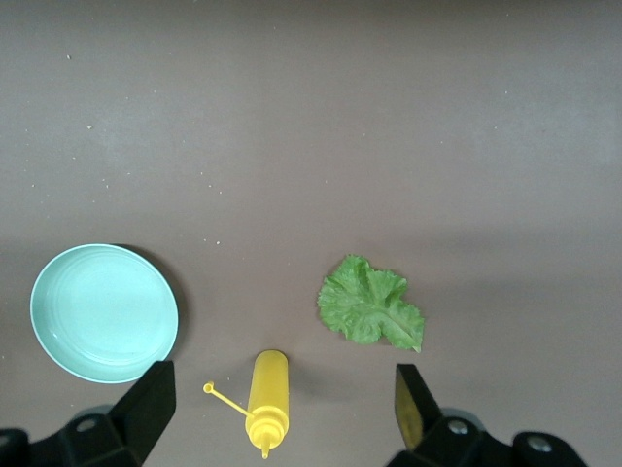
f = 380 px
Input: Can I get the width of the leaf?
Options: 107 mm | 69 mm | 44 mm | 166 mm
Output: 107 mm
Input: How much does the leaf measure along its longest side?
Options: 158 mm | 323 mm
Output: 158 mm
Input: Depth comparison between the mint green plate and the yellow squeeze bottle: which is farther?
Options: the yellow squeeze bottle | the mint green plate
Output: the mint green plate
